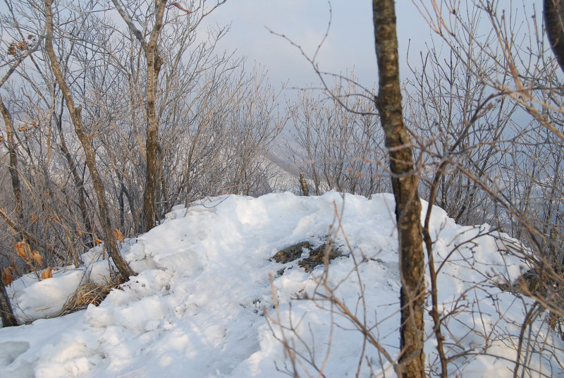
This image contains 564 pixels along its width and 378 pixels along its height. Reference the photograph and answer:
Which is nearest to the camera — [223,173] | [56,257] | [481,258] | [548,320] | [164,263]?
[548,320]

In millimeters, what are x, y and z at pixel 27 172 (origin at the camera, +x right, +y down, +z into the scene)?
(-4483, -291, 6074)

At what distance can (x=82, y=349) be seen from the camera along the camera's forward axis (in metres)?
2.60

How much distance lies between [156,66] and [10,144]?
264cm

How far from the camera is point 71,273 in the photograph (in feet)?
11.8

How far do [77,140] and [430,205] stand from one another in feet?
28.2

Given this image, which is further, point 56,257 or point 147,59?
point 56,257

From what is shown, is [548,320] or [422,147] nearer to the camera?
[422,147]

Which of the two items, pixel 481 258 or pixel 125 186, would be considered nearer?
pixel 481 258

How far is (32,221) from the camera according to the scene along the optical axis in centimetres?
461

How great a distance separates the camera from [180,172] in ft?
18.6

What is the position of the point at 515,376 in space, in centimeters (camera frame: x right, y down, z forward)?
(105, 85, 155)

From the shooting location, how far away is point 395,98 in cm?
130

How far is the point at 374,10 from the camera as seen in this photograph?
4.24 feet

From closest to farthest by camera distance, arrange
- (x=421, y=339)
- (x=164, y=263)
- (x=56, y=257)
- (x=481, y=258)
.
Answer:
(x=421, y=339), (x=481, y=258), (x=164, y=263), (x=56, y=257)

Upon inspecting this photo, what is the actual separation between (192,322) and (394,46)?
2.49m

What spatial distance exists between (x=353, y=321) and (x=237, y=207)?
308 centimetres

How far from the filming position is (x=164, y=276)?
346 cm

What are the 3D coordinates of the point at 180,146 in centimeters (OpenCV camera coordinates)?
(-182, -76, 616)

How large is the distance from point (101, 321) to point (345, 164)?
6.62 m

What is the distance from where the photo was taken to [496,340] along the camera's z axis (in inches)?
78.8

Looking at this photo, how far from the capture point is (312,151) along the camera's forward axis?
344 inches

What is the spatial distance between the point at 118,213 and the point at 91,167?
4.96m
